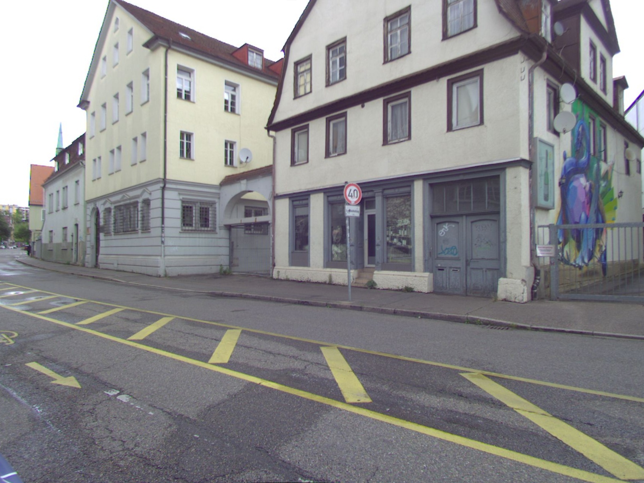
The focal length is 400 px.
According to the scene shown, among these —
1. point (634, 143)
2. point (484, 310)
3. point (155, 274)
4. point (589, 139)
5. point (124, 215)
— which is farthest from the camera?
point (634, 143)

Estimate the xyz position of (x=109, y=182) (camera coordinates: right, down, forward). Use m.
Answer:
(-9.80, -2.67, 17.88)

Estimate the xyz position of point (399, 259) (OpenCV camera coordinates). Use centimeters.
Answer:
(238, 56, 1263)

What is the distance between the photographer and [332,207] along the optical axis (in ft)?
45.8

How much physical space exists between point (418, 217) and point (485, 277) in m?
2.45

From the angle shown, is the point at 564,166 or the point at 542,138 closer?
the point at 542,138

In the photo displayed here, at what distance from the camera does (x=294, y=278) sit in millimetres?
14733

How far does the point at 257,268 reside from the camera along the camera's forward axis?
52.5ft

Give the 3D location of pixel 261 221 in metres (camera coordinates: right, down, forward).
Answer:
(-2.49, -0.78, 16.35)

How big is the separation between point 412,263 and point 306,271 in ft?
13.0

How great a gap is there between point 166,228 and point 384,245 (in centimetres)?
1212

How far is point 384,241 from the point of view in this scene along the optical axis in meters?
12.8

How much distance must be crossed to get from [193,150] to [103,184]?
483 centimetres

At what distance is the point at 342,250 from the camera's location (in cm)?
1393

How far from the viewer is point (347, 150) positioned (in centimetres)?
1353

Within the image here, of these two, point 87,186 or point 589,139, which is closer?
point 87,186

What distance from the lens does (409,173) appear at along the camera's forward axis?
40.0 feet

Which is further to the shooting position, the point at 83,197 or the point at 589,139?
the point at 589,139

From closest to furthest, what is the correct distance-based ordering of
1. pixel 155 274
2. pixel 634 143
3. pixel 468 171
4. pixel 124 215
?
pixel 468 171 → pixel 155 274 → pixel 124 215 → pixel 634 143

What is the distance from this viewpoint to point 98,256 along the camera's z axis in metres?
18.3

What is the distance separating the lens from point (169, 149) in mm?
19800

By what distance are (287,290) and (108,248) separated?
421 inches

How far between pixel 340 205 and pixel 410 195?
257 centimetres
